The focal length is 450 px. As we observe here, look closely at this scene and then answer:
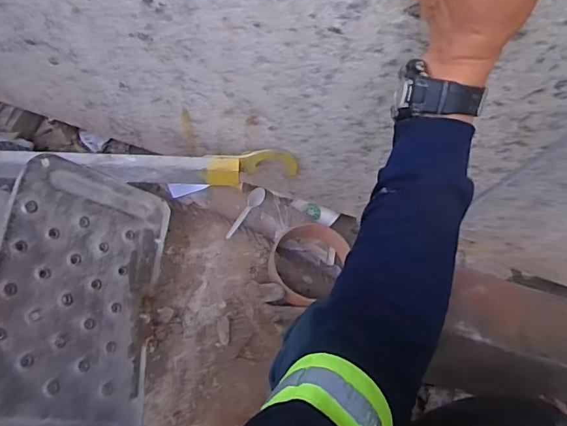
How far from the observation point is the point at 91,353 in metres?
0.621

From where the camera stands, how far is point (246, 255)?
3.004ft

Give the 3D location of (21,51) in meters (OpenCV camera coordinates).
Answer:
(-0.408, -0.251, 0.662)

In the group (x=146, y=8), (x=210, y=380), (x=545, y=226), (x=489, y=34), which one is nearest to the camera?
(x=489, y=34)

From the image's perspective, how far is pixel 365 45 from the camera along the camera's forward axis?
1.551 feet

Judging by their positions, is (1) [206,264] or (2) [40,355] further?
(1) [206,264]

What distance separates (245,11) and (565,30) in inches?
11.61

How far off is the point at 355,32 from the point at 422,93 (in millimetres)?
131

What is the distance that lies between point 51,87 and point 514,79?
690 millimetres

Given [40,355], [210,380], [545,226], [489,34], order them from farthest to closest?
[210,380] → [545,226] → [40,355] → [489,34]

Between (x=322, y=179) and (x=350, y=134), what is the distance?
0.517ft

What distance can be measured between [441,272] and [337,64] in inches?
10.20

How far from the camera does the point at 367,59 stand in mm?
495

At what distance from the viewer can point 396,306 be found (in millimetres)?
357

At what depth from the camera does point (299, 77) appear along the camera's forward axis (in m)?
0.547

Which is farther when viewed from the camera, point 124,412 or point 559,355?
point 559,355

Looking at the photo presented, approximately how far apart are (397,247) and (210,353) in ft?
1.878

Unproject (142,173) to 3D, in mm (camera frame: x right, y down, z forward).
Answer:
(-230, -64, 708)

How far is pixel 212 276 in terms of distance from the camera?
2.891ft

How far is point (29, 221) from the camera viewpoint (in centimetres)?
60.1

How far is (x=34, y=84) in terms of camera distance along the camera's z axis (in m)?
0.732

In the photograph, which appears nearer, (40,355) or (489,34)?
(489,34)

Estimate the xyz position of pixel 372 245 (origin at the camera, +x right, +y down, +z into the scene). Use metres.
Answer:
(0.074, 0.027, 0.380)
